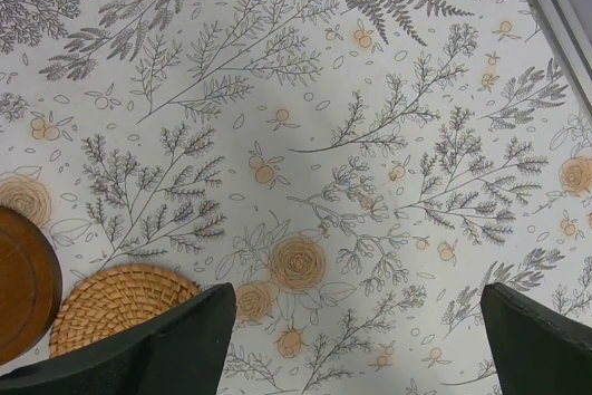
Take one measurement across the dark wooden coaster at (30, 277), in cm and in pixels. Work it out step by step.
Real span ≈ 7.9 cm
Edge pixels: (30, 222), (30, 347)
Span in the image = 347 - 222 = 125 px
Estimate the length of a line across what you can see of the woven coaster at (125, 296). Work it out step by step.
Real span ≈ 8.5 cm
Edge pixels: (52, 325), (177, 274)
Span in the image = √((177 - 52)² + (325 - 274)²) = 135 px
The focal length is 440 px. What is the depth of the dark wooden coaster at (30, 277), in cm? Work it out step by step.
Distance from the camera = focal length × real span / span in the image = 440 × 7.9 / 125 = 27.8 cm
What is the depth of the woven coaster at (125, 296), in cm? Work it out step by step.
Distance from the camera = focal length × real span / span in the image = 440 × 8.5 / 135 = 27.7 cm
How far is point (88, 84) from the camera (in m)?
0.279
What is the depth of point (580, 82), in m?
0.337
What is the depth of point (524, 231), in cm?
32.8
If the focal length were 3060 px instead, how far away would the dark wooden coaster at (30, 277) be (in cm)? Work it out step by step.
Distance from the camera = focal length × real span / span in the image = 3060 × 7.9 / 125 = 193.4 cm
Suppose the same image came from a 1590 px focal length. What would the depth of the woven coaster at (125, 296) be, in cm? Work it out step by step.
Distance from the camera = focal length × real span / span in the image = 1590 × 8.5 / 135 = 100.1 cm
